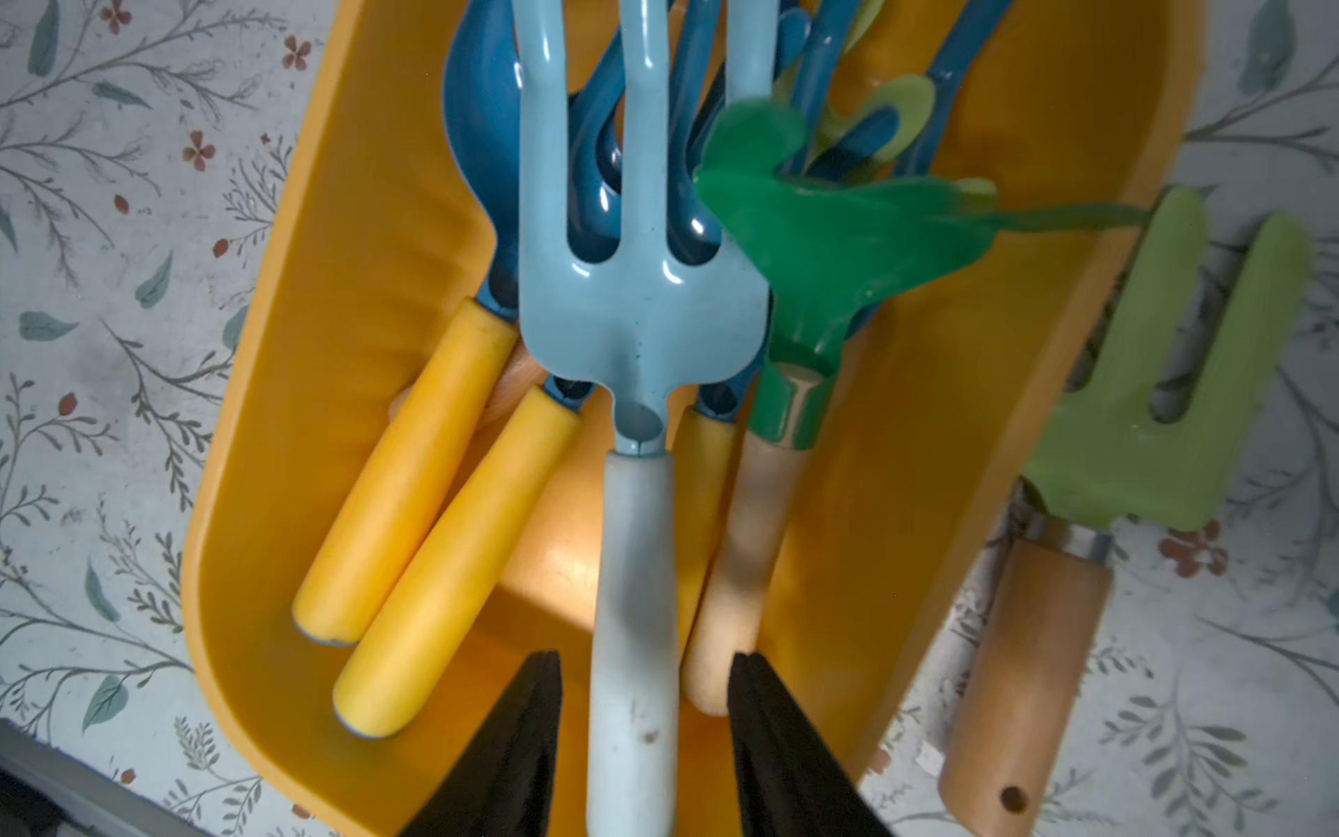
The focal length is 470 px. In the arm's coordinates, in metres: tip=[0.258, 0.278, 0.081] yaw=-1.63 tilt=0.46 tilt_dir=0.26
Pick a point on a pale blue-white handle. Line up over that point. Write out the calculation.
Pale blue-white handle: at (634, 652)
Spot straight below the gripper: (668, 620)
Gap right in the picture ≈ -0.008 m
Gap up in the picture ≈ -0.006 m
Picture right, in the arm's axes = (cos(yaw), sin(yaw)) = (cos(-1.63), sin(-1.63)) = (-0.059, -0.998)
Picture up, in the arm's axes = (-sin(yaw), cos(yaw)) = (0.998, -0.059)
Move = gap right × picture right + gap up × picture up = -0.008 × (-0.059, -0.998) + (-0.006) × (0.998, -0.059) = (-0.006, 0.008) m
Goal = tip + move = (0.258, 0.278) + (-0.006, 0.008) = (0.252, 0.286) m
Length of the move = √((-0.006)² + 0.008²) = 0.010 m
Lined up before moving (within 0.02 m)? 0.010 < 0.02, so yes
